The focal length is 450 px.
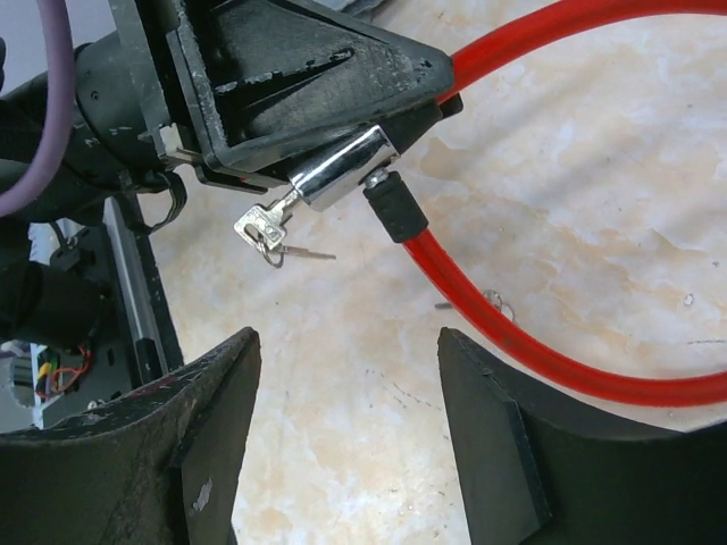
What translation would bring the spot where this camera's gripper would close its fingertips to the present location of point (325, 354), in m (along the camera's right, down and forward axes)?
(-0.021, 0.031, 0.144)

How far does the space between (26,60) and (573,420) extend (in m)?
0.636

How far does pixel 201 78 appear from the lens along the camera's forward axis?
0.146m

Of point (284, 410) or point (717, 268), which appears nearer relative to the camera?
point (717, 268)

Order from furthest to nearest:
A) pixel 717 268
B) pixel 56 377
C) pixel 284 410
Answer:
pixel 56 377 → pixel 284 410 → pixel 717 268

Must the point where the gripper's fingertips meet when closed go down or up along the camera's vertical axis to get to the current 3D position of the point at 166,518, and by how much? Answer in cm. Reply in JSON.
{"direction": "down", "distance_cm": 2.0}

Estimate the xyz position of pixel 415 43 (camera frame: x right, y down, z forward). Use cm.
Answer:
(1.7, -7.6, 14.5)

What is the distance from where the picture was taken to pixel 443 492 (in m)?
0.237

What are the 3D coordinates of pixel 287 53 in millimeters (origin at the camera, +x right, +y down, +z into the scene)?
(-26, -78, 154)

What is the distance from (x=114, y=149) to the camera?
0.177 metres

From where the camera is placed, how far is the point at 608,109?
0.882ft

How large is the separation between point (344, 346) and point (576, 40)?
0.836ft

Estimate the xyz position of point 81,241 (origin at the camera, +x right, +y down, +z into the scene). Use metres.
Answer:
(-0.274, -0.034, 0.428)

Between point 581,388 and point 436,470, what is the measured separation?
92 millimetres

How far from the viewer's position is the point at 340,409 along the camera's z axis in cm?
27.6

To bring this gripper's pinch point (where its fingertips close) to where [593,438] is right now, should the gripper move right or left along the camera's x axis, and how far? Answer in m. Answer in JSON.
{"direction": "right", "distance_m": 0.032}

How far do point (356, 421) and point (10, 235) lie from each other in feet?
0.696

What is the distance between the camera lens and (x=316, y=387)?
0.944 feet

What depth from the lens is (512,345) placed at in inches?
7.24

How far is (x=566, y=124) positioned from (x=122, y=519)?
11.75 inches

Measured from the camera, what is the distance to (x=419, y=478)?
244mm

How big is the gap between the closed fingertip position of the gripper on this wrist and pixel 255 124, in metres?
0.082

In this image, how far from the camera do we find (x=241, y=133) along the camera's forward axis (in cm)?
15.4

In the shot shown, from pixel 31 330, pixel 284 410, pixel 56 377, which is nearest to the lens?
pixel 284 410

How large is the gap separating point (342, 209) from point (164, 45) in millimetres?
182

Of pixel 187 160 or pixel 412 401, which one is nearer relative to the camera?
pixel 187 160

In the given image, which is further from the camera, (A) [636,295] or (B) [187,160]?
(A) [636,295]
